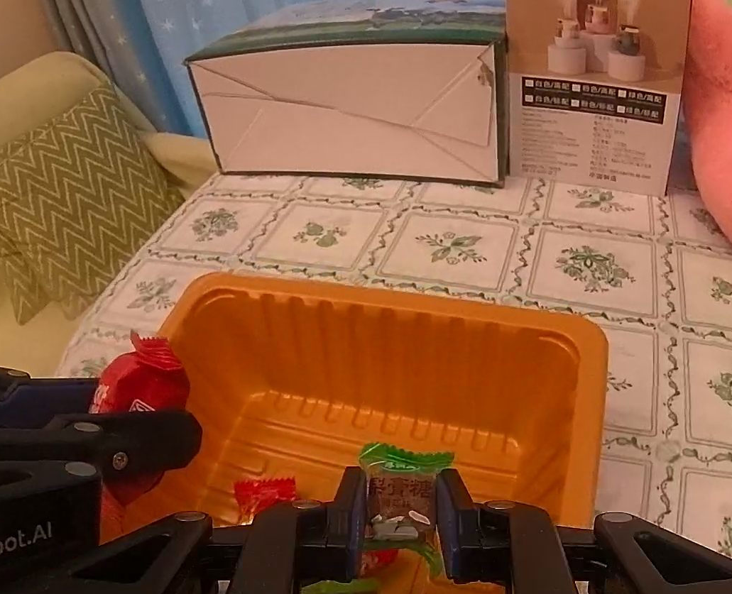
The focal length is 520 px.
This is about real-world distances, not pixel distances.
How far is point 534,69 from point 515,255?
14.4 centimetres

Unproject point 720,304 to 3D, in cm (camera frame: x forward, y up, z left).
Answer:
(28.7, 0.1, -22.7)

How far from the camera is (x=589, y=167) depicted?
39.2 cm

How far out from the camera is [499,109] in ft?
1.212

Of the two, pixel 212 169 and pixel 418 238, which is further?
pixel 212 169

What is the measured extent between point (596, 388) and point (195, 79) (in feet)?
1.367

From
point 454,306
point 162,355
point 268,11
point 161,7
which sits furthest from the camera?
point 161,7

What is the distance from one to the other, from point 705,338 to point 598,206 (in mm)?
144

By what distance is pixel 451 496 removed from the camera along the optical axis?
10.8 centimetres

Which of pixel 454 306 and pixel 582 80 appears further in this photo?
pixel 582 80

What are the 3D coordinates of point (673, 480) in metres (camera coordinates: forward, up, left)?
(0.216, -0.087, -0.149)

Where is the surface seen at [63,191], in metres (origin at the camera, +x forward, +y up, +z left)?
(0.928, 0.224, 0.605)

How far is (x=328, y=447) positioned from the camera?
0.884 feet

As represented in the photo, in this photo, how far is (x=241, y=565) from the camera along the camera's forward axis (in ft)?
0.228

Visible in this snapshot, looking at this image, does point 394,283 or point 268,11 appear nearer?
point 394,283

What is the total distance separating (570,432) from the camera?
184 mm

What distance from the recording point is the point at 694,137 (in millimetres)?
348

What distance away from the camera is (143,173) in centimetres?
104.3

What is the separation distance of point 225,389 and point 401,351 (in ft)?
0.344

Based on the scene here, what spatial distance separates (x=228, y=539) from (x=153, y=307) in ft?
1.055

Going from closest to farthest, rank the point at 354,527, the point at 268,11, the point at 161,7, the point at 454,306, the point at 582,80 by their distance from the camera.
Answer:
the point at 354,527
the point at 454,306
the point at 582,80
the point at 268,11
the point at 161,7

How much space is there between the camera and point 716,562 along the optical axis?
6.0cm

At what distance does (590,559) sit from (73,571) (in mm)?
88
